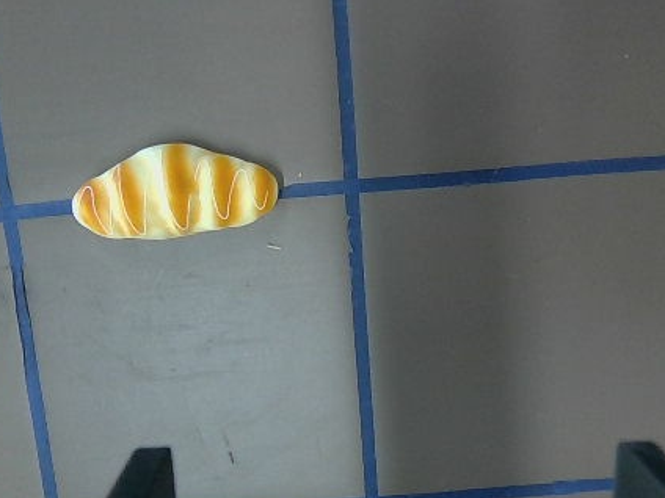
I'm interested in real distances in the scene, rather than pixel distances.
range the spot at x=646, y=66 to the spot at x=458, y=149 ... 5.5 inches
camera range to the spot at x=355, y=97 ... 19.9 inches
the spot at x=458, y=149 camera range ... 20.1 inches
